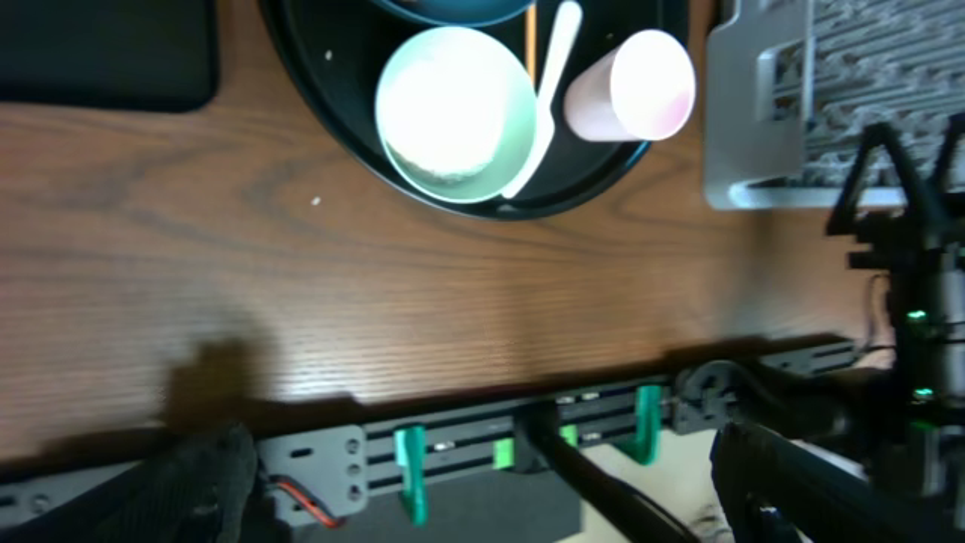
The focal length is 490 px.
1. Vertically, in the gripper's view, how far is the round black tray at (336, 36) from the jaws' center line in mm? Answer in JSON. Count up as positive.
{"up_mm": 70}
2. After going 200 mm forward, am I still short of the white spoon? Answer in JSON.
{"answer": true}
3. For the white cup at (628, 104), give the up-or-down offset from the gripper's boresight in the wrist image. (in mm) Answer in JSON. Count up as positive.
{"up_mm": 23}
4. The round black tray: how far in front of the fingers, along the direction the hand points in mm? Answer in JSON.
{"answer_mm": 312}
5. From this vantage point, how far off is the white cup at (628, 104) in mm? Answer in JSON.
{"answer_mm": 371}
